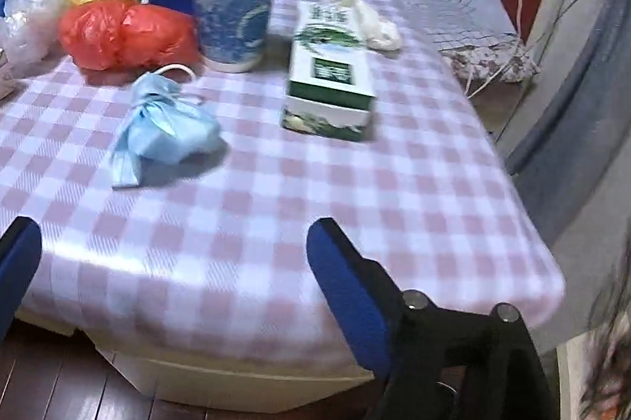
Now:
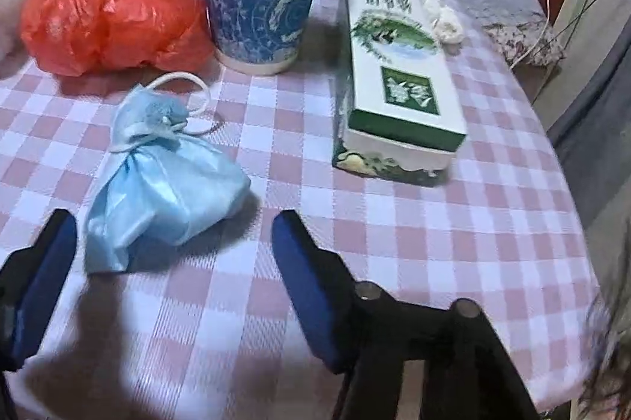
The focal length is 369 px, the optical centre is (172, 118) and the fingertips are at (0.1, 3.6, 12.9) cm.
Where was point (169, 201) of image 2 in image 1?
[169, 133]
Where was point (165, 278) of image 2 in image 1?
[165, 190]
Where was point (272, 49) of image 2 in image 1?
[240, 52]
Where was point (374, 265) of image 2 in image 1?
[310, 187]
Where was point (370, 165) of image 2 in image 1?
[308, 124]
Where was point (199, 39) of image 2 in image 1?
[188, 45]
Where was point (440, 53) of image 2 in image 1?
[364, 50]
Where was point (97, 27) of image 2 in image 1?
[118, 35]
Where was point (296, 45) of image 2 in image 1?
[259, 51]
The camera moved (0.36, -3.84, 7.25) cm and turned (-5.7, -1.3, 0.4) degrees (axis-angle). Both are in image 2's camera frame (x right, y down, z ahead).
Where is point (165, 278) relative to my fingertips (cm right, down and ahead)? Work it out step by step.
Match in image 1: (165, 190)
Lens distortion: too large to triangulate
Estimated depth: about 12.3 cm
Right of the camera: about -0.3 cm
Down from the camera: about 5.7 cm
Offset = (right, down, depth) - fingertips = (-0.3, 5.7, 12.3) - (0.1, 3.6, 12.9) = (-0.4, 2.1, -0.6) cm
Would the fingertips close on that exact spot? no
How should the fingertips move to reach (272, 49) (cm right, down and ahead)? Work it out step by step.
Match in image 1: (240, 52)
Lens distortion: small
Corrected for the turn = (240, 52) rotated by (5.7, 1.3, -0.4) degrees = (250, 12)
Shift in y = 12 - 49 = -37 px
Pixels from centre = 12 - 118 = -106 px
Depth = (focal length * move down - pixels from centre * move ahead) / shift = (369 * (-3.84) - (-106) * 7.25) / (-37) = (-1416.96 - (-768.5)) / (-37) = -648.46 / (-37) = 17.5 cm
Right of the camera: about 4.9 cm
Down from the camera: about -3.4 cm
Offset = (right, down, depth) - fingertips = (4.9, -3.4, 17.5) - (0.1, 3.6, 12.9) = (4.8, -7.0, 4.6) cm
Would the fingertips close on that exact spot? no
